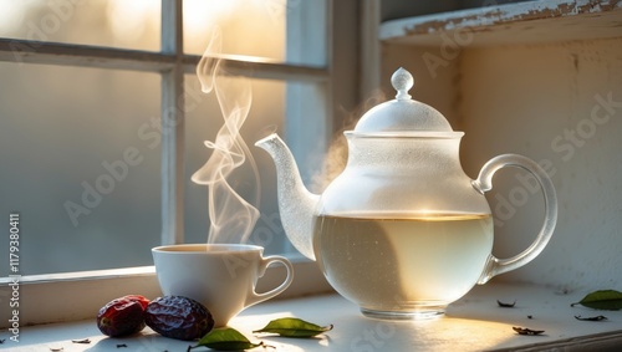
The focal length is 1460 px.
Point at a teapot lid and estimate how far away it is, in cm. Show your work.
Position in the image: (403, 113)
Edge pixels: (366, 112), (462, 133)
Size in pixels = sqrt((462 - 366)^2 + (133 - 112)^2) = 98 px
Physical size ≈ 8.0 cm
Distance from the camera = focal length * physical size / size in pixels = 1460 * 8.0 / 98 = 119.2 cm
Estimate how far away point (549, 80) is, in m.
1.38
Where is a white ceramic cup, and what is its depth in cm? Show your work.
Position in the image: (217, 275)
Edge pixels: (156, 269), (290, 282)
Size in pixels = sqrt((290 - 156)^2 + (282 - 269)^2) = 135 px
Physical size ≈ 10.5 cm
Distance from the camera = focal length * physical size / size in pixels = 1460 * 10.5 / 135 = 113.6 cm
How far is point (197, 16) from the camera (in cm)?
131.5
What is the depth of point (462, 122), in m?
1.46
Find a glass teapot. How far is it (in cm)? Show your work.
Position in the image: (401, 213)
Edge pixels: (279, 185), (547, 240)
Size in pixels = sqrt((547 - 279)^2 + (240 - 185)^2) = 274 px
Physical size ≈ 21.8 cm
Distance from the camera = focal length * physical size / size in pixels = 1460 * 21.8 / 274 = 116.2 cm
